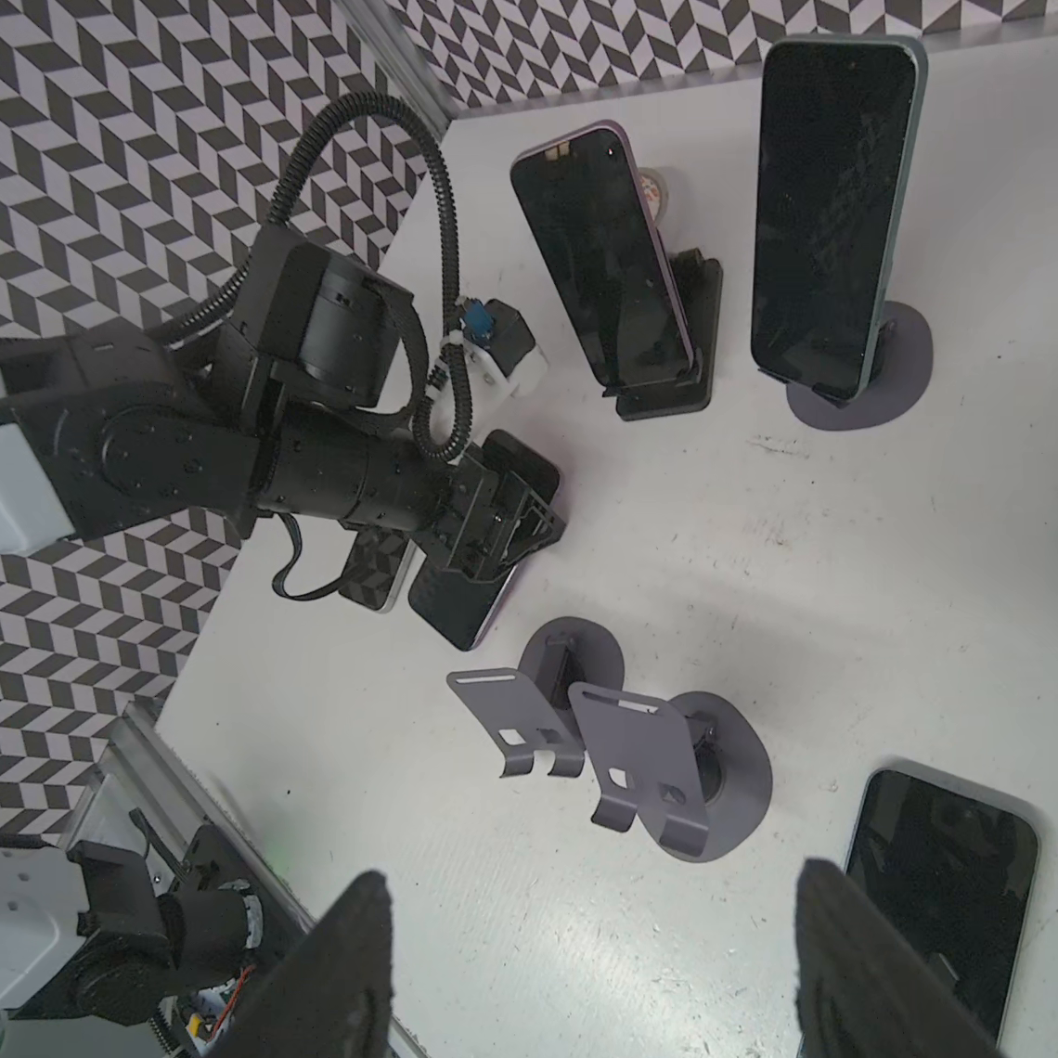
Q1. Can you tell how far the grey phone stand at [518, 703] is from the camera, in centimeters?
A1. ~34.8 centimeters

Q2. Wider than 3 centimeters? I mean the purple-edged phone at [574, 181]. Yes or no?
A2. yes

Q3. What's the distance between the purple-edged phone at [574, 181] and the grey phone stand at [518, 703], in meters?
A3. ~0.268 meters

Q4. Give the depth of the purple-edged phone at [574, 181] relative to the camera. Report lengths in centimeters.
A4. ~32.9 centimeters

